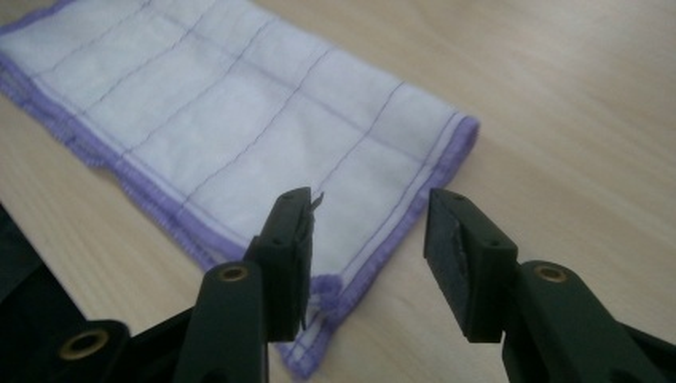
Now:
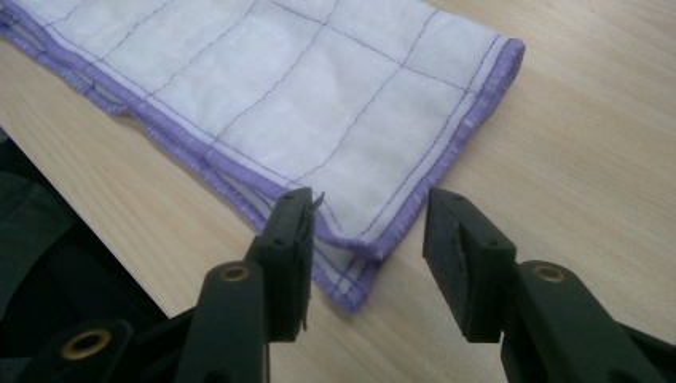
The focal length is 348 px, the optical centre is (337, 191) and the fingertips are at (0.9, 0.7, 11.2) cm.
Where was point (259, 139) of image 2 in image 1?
[227, 202]
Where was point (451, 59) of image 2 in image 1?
[412, 132]
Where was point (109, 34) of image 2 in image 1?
[93, 88]
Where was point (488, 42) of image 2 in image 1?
[446, 117]
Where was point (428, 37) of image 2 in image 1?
[391, 109]
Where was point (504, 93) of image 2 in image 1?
[460, 166]
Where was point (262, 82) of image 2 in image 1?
[235, 144]
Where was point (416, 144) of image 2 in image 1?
[375, 213]
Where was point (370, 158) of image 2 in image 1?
[331, 226]
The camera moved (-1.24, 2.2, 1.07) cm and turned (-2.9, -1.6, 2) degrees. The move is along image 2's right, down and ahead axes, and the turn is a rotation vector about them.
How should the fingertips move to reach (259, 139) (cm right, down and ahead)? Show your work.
Match in image 1: (227, 202)
Lens distortion: small
With the camera's turn undone = (227, 202) rotated by (2.9, 1.6, -2) degrees = (238, 188)
Shift in y = 188 - 139 = 49 px
Pixels from centre = 188 - 191 = -3 px
Depth = (focal length * move down - pixels from centre * move ahead) / shift = (348 * 2.2 - (-3) * 1.07) / 49 = (765.6 - (-3.21)) / 49 = 768.81 / 49 = 15.7 cm
Right of the camera = (x - centre x) * depth / focal length = (259 - 337) * 15.7 / 348 = -3.5 cm
Down from the camera = (y - centre y) * depth / focal length = (139 - 191) * 15.7 / 348 = -2.3 cm
Offset = (right, down, depth) - fingertips = (-3.5, -2.3, 15.7) - (0.9, 0.7, 11.2) = (-4.4, -3.0, 4.5) cm
Between the fingers? no
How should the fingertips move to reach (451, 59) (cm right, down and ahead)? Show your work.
Match in image 1: (412, 132)
Lens distortion: small
With the camera's turn undone = (412, 132) rotated by (2.9, 1.6, -2) degrees = (421, 110)
Shift in y = 110 - 59 = 51 px
Pixels from centre = 110 - 191 = -81 px
Depth = (focal length * move down - pixels from centre * move ahead) / shift = (348 * 2.2 - (-81) * 1.07) / 51 = (765.6 - (-86.67)) / 51 = 852.27 / 51 = 16.7 cm
Right of the camera = (x - centre x) * depth / focal length = (451 - 337) * 16.7 / 348 = 5.5 cm
Down from the camera = (y - centre y) * depth / focal length = (59 - 191) * 16.7 / 348 = -6.3 cm
Offset = (right, down, depth) - fingertips = (5.5, -6.3, 16.7) - (0.9, 0.7, 11.2) = (4.6, -7.0, 5.5) cm
Between the fingers? no
